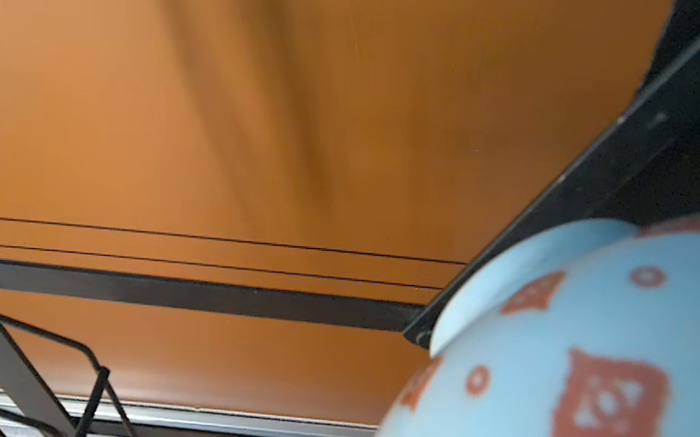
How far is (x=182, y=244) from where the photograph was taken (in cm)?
37.0

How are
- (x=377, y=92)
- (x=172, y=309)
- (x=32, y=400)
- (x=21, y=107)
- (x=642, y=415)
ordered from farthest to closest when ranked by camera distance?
(x=172, y=309) → (x=21, y=107) → (x=377, y=92) → (x=32, y=400) → (x=642, y=415)

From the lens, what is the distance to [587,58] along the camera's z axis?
0.222 meters

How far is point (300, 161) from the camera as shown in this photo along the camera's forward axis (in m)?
0.290

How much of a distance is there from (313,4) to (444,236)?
159 millimetres

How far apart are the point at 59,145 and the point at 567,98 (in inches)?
9.71

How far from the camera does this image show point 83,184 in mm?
327

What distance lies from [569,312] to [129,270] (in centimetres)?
39.3

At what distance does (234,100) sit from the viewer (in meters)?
0.260

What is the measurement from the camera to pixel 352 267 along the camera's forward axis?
1.224 ft

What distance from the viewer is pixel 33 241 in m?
0.386

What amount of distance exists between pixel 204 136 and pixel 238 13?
7.5cm

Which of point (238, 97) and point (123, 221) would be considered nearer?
point (238, 97)

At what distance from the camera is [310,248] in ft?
1.181

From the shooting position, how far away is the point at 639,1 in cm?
20.0

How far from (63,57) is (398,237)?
0.191 meters

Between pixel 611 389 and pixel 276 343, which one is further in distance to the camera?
pixel 276 343

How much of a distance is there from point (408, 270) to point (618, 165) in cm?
26.6

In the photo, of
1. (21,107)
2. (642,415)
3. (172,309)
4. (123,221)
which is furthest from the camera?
(172,309)

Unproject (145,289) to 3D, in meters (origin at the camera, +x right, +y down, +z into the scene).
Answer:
(-0.151, 0.050, 0.427)

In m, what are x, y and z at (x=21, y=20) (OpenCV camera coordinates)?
(-0.132, -0.074, 0.235)

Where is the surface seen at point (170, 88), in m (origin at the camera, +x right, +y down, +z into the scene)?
(-0.079, -0.053, 0.258)

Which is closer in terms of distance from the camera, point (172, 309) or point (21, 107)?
point (21, 107)
